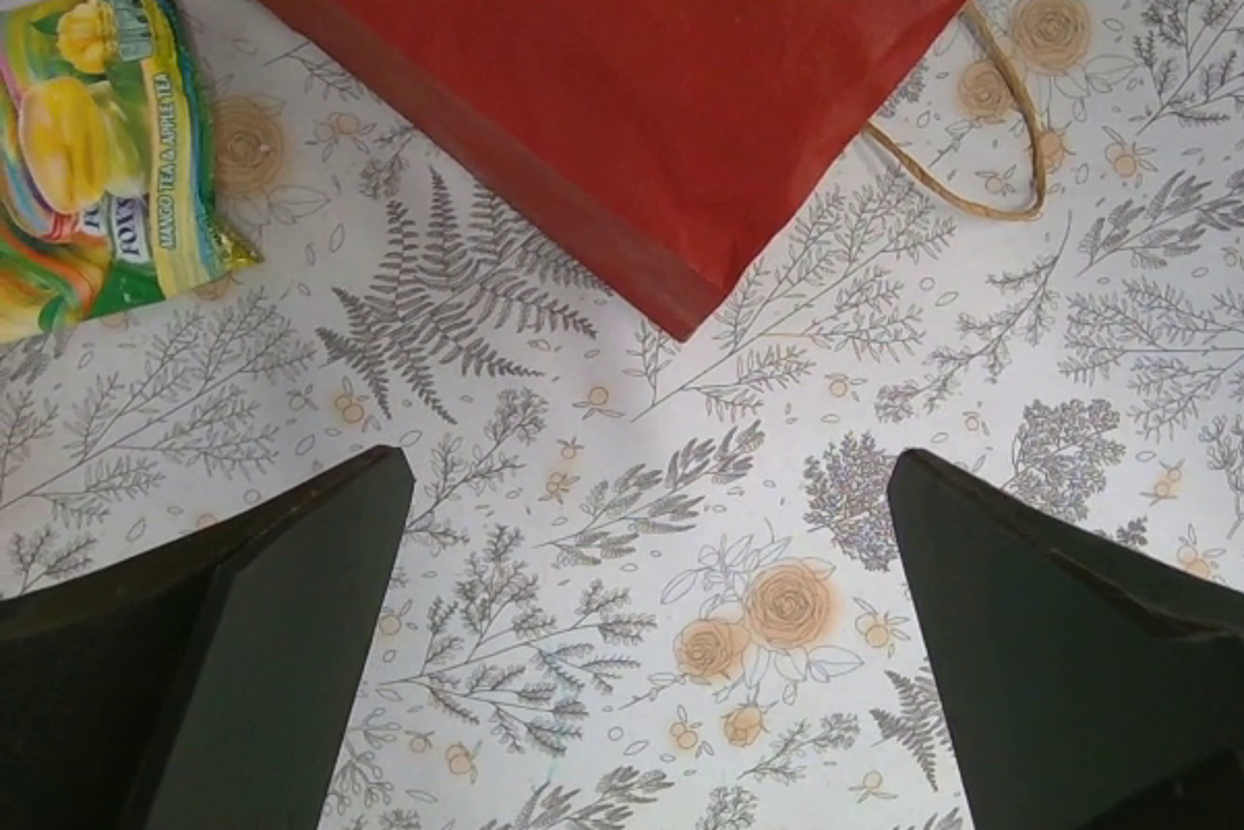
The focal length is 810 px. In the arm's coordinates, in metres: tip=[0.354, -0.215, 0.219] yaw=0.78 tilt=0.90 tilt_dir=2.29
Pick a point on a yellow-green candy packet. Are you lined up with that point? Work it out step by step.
Yellow-green candy packet: at (94, 143)
Where the gripper would land, going straight down: (617, 413)
Offset right in the picture ≈ -0.204 m
Offset up in the picture ≈ 0.106 m
Picture right, in the arm's axes = (cos(yaw), sin(yaw)) = (cos(0.78), sin(0.78)) = (0.711, 0.703)
Picture up, in the arm's axes = (-sin(yaw), cos(yaw)) = (-0.703, 0.711)
Move = offset right × picture right + offset up × picture up = -0.204 × (0.711, 0.703) + 0.106 × (-0.703, 0.711) = (-0.220, -0.068) m
Goal = tip + move = (0.354, -0.215) + (-0.220, -0.068) = (0.134, -0.283) m
Distance to move = √((-0.220)² + (-0.068)²) = 0.230 m
Lined up (within 0.02 m)? 0.230 ≥ 0.02, so no
